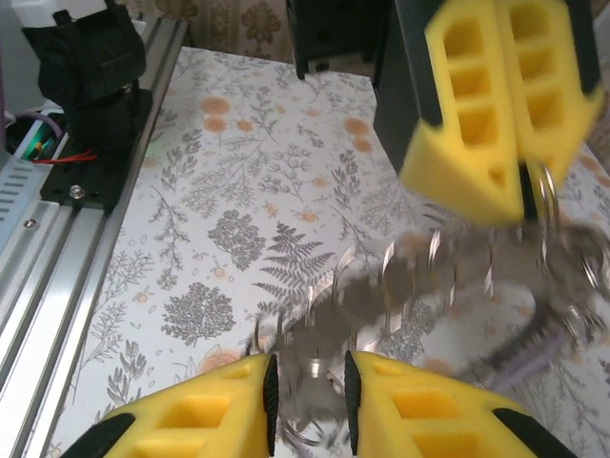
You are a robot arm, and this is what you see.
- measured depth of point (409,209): 0.466 m.
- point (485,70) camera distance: 0.099 m.
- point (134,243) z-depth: 0.363 m.
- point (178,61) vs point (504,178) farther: Point (178,61).
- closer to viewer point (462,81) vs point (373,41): Point (462,81).
